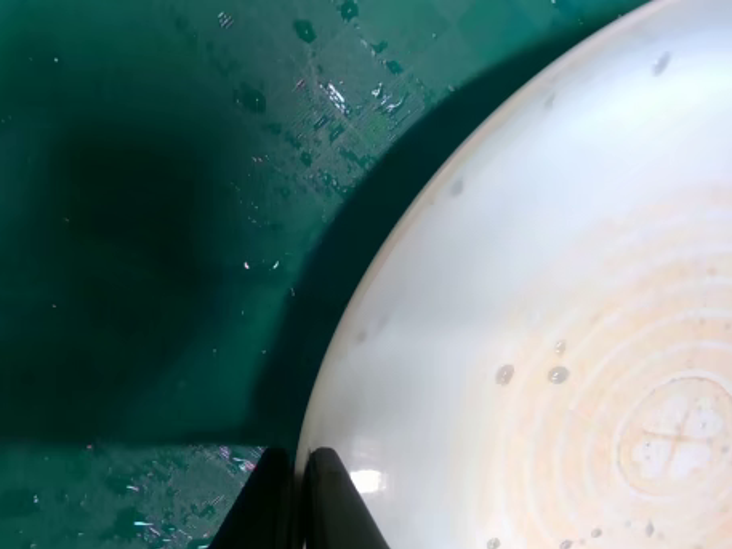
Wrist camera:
jaw tip to the white plate at (593, 256) distance - 73 mm
